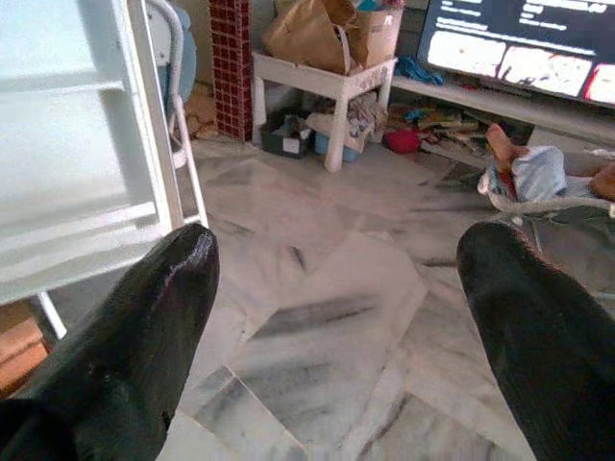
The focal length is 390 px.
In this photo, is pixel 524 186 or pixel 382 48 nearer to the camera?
pixel 524 186

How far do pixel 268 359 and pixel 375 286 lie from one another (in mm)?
366

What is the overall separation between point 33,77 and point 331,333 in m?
0.77

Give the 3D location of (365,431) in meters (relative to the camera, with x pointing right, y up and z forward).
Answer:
(0.120, -0.418, 0.794)

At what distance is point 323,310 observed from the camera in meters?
1.01

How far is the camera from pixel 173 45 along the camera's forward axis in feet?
2.54

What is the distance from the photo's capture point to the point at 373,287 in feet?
3.57

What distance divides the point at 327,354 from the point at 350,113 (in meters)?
0.98

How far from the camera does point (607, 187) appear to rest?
1.13 metres

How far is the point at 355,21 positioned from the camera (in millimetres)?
1386

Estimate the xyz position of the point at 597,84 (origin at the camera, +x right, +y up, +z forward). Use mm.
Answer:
(1103, 541, 1476)

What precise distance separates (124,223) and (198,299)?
0.69 m

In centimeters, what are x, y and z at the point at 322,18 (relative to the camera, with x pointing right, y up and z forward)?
(5.3, 70.2, 131.3)

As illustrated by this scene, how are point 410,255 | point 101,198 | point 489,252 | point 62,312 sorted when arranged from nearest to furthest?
point 489,252, point 101,198, point 62,312, point 410,255

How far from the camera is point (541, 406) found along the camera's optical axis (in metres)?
0.07

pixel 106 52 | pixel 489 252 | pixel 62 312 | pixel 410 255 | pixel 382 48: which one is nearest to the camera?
pixel 489 252

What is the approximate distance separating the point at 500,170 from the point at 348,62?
627 mm

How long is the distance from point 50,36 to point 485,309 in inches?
27.05

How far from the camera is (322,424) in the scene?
2.623ft

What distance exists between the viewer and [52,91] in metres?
0.55

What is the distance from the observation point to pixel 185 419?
789mm

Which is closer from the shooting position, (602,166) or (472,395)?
(472,395)

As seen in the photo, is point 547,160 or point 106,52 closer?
point 106,52
